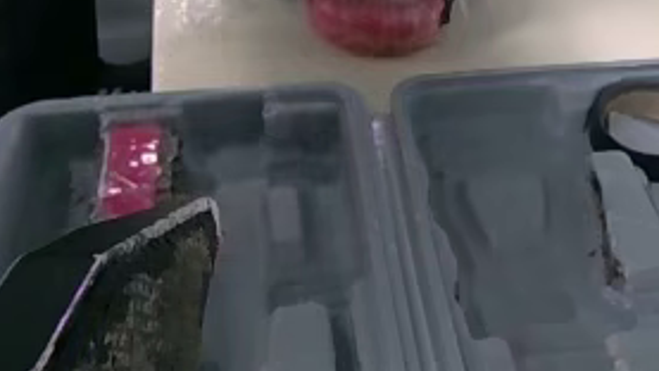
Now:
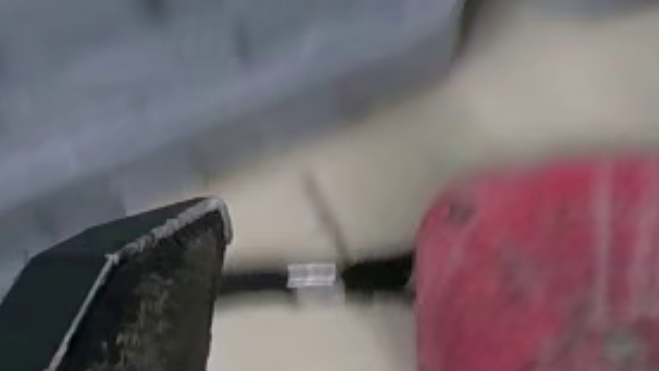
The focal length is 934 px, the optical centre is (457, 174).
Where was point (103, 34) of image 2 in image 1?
out of view
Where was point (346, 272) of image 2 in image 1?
out of view
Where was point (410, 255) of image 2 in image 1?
out of view
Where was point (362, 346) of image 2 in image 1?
out of view
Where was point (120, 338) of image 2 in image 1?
on the gripper
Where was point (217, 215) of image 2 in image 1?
on the gripper
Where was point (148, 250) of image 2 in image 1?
on the gripper
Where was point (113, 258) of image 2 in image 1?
on the gripper
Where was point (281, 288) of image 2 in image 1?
out of view
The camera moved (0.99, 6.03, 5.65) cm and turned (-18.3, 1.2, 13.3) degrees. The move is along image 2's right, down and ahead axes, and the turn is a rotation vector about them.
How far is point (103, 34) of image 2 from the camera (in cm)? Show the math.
In image 1: out of view, so can't triangulate
Depth by eye ≈ 17.1 cm
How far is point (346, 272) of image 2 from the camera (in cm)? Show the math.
In image 1: out of view, so can't triangulate
Depth by eye ≈ 15.1 cm
